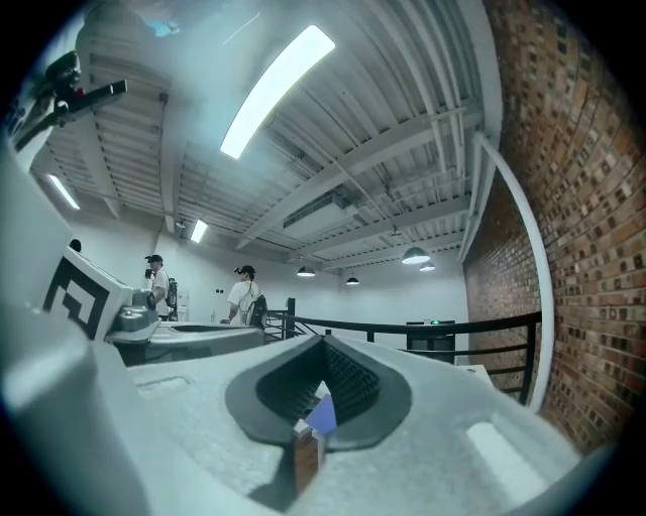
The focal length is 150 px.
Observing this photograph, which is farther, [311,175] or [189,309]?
[189,309]

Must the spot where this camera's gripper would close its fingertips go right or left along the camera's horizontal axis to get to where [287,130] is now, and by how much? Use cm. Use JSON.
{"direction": "left", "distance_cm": 40.6}

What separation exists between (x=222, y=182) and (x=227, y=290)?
3.066m

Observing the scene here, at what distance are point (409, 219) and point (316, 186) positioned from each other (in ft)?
6.769

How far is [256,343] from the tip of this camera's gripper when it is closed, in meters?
0.075

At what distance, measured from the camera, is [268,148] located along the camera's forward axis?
161.1 cm

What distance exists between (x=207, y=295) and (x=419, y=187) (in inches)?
212.47

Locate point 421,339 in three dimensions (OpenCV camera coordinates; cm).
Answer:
(409.9, 333.2, 538.1)

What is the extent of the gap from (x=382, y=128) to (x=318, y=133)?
2.384 ft

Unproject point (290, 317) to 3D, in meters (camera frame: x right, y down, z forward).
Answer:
(-0.527, 0.906, 2.277)

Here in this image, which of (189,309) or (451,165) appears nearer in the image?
(451,165)

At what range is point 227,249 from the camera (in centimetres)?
409.0

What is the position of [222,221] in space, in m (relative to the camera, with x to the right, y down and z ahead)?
(-2.462, -0.948, 3.265)

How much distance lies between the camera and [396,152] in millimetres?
1338

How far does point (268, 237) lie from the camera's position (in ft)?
14.113

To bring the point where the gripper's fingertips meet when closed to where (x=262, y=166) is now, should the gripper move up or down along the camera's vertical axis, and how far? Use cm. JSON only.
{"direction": "up", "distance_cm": 137.7}

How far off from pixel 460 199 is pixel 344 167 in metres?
2.387

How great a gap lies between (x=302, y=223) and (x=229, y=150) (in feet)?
6.224

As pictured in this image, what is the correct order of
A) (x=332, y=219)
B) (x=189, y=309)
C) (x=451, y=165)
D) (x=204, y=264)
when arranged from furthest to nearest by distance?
(x=204, y=264) → (x=189, y=309) → (x=332, y=219) → (x=451, y=165)

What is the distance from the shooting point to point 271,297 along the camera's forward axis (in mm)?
4862

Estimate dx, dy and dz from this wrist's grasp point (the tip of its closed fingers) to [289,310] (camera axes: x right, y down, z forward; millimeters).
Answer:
(-926, 1315, 3836)

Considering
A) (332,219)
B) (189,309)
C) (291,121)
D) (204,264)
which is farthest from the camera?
(204,264)

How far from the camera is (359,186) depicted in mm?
1777

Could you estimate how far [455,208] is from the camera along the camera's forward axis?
225.0 cm

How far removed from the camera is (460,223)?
10.370ft

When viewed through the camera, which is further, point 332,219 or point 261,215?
point 261,215

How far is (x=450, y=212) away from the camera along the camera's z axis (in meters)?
2.312
